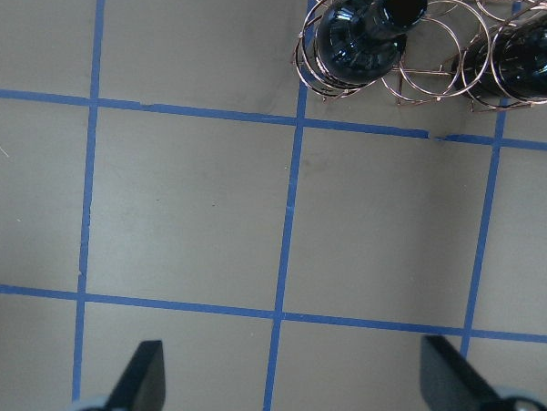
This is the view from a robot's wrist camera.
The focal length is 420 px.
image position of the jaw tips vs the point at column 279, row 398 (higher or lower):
higher
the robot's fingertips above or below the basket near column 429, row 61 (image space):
below
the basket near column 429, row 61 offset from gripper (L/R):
18.7 cm to the right
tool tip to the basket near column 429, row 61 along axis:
34.8 cm
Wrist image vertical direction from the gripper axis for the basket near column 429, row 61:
up
